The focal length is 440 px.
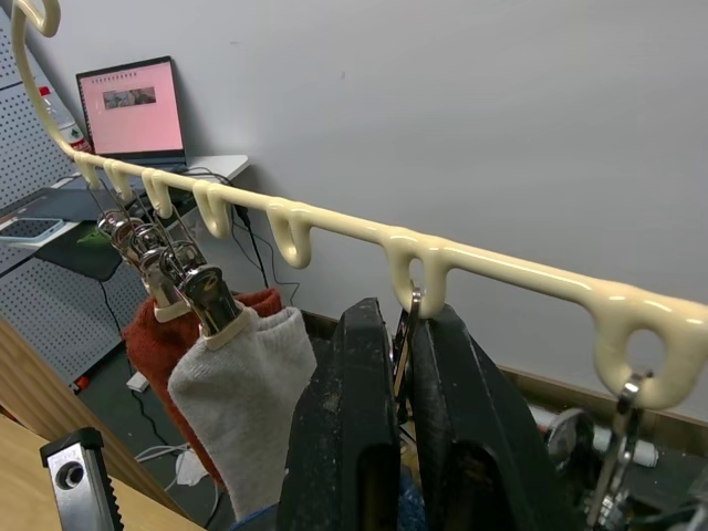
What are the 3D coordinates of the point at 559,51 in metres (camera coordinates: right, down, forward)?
(0.270, -0.279, 0.561)

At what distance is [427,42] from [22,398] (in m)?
0.67

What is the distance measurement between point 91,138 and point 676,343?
1.36 meters

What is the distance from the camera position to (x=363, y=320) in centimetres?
8.5

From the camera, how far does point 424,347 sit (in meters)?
0.08

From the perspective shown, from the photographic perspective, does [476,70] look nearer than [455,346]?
No

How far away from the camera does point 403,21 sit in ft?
2.11

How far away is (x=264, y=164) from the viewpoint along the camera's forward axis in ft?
3.21

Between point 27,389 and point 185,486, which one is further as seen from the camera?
point 185,486

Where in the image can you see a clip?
(406, 333)

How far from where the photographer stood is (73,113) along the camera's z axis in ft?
3.92

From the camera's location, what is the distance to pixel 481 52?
61.2 centimetres

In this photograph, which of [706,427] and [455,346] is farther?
[706,427]

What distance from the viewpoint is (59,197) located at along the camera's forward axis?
1.02 metres

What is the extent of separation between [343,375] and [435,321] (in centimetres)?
2.3

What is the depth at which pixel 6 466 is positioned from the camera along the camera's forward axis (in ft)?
1.27

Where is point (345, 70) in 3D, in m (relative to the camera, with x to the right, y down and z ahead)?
(-0.015, -0.334, 0.744)

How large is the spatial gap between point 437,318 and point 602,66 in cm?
61.2

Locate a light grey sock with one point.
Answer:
(246,387)
